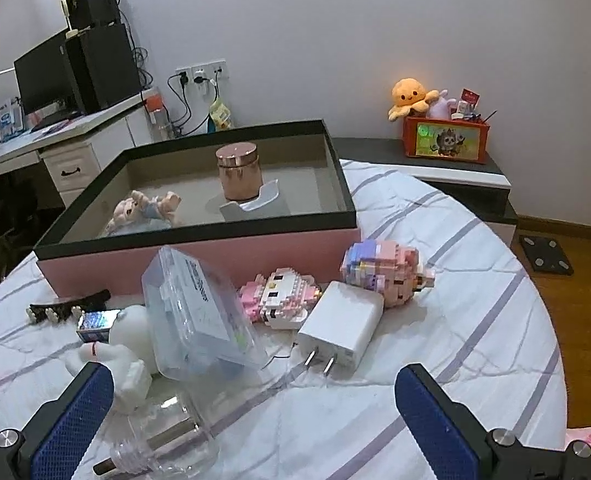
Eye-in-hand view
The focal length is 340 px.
**Question:** How far is the nightstand @ 451,170 from me, looking through this camera, in mm?
**Answer:** 1116 mm.

**Question:** Ranking the rose-gold jar @ 240,172 and the spot at pixel 340,89 by distance from the camera, which comes out farther?
**Answer:** The spot at pixel 340,89.

**Question:** Need to know the nearer one: the white charger @ 341,326 or the white figurine @ 124,354.
**Answer:** the white figurine

**Question:** So how far away from us is the spot at pixel 523,423 in this picture, in mm?
**Answer:** Roughly 141 mm.

**Question:** The spot at pixel 305,41 or the spot at pixel 233,356: which one is nearer the camera?
**Answer:** The spot at pixel 233,356 is the nearer one.

